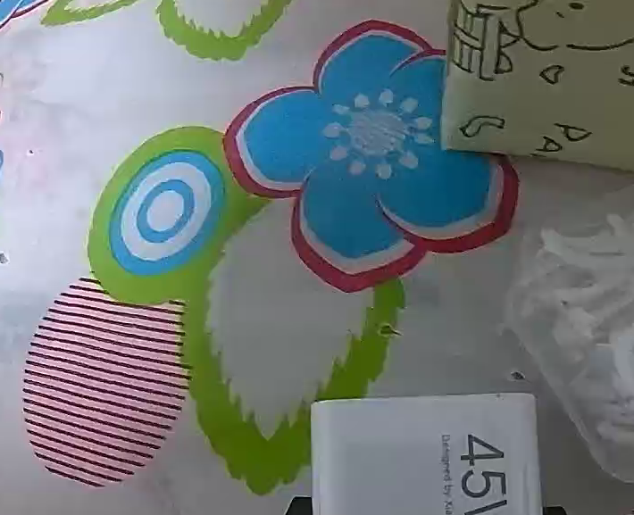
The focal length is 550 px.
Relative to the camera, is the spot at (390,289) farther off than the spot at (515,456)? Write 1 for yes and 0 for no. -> 1
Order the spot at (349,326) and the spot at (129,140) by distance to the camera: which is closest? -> the spot at (349,326)
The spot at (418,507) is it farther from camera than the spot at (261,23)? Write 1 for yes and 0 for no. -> 0
